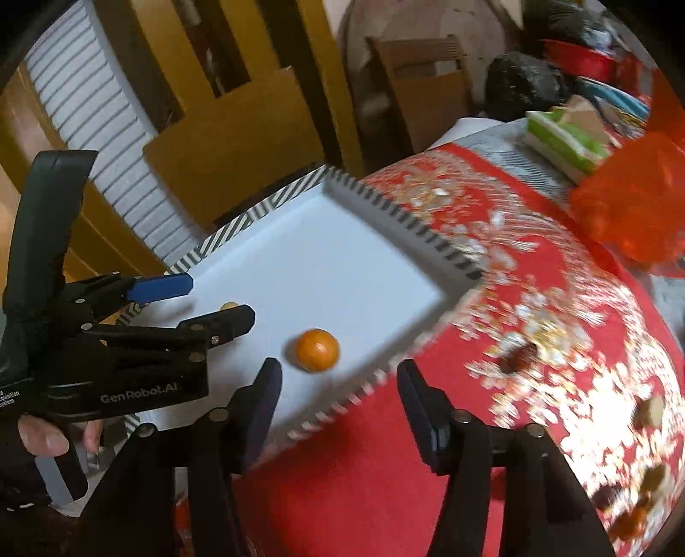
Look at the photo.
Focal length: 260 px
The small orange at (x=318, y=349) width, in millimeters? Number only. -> 30
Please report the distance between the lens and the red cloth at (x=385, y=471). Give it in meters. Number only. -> 0.150
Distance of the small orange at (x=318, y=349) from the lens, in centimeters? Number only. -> 17.6
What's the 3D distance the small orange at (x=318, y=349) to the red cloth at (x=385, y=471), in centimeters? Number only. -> 10.0
